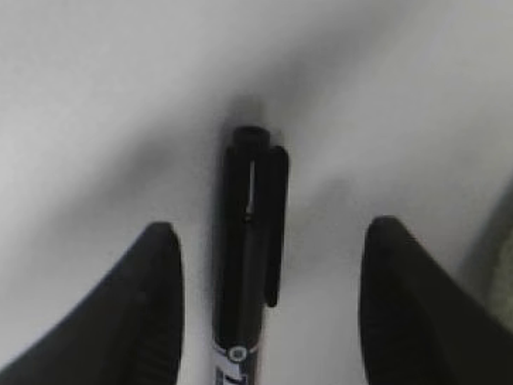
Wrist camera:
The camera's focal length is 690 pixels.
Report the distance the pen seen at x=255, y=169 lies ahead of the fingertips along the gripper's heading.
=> 0.8 in
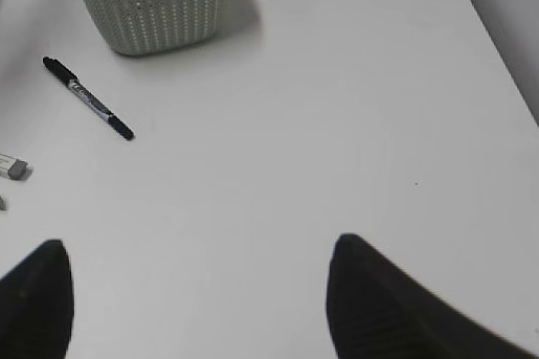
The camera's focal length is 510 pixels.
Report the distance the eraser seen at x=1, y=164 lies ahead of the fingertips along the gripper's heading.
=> 11.6 in
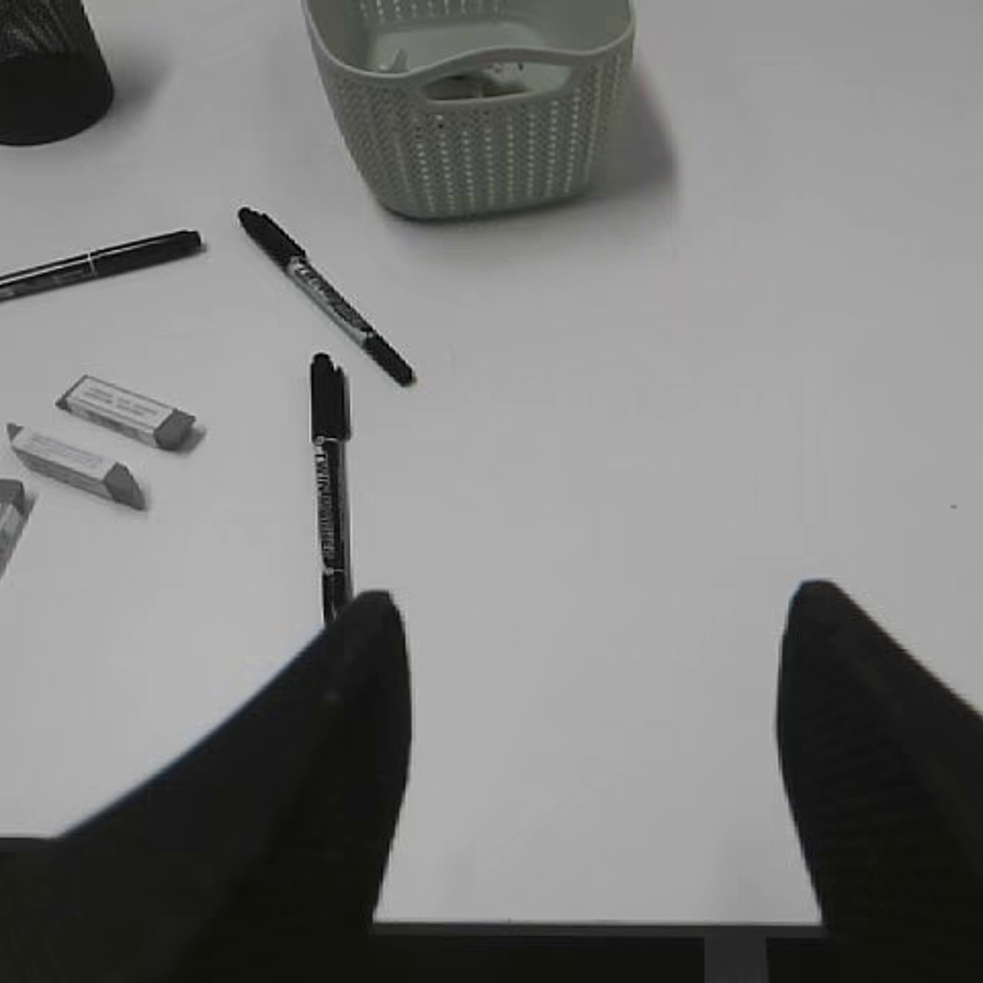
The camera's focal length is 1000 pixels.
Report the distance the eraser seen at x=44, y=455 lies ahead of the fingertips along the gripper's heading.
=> 10.7 in
